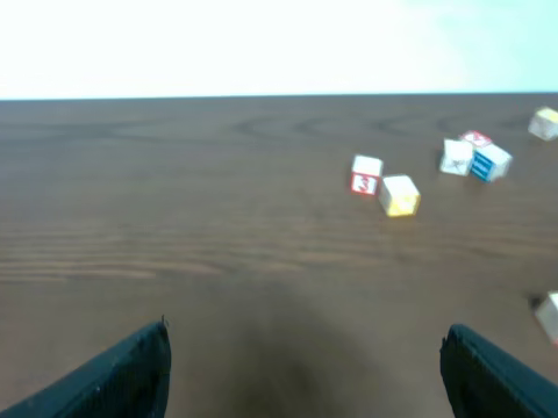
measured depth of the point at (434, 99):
23 in
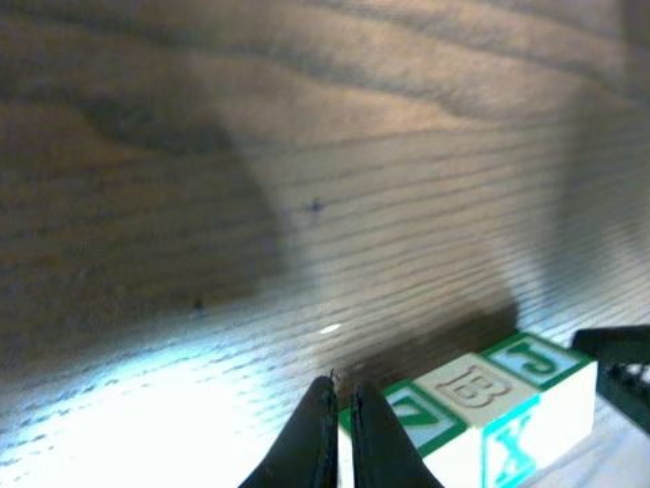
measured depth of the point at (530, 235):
6 in
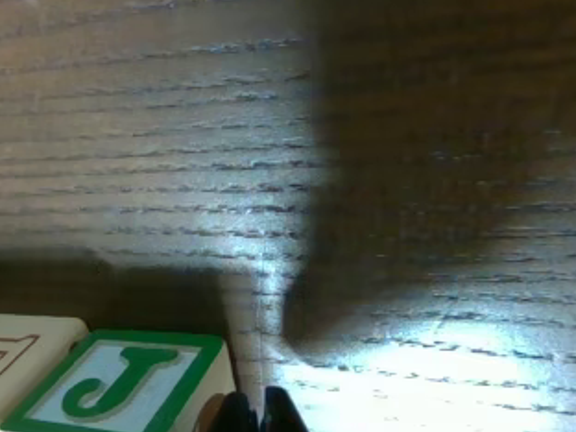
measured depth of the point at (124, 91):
4 in
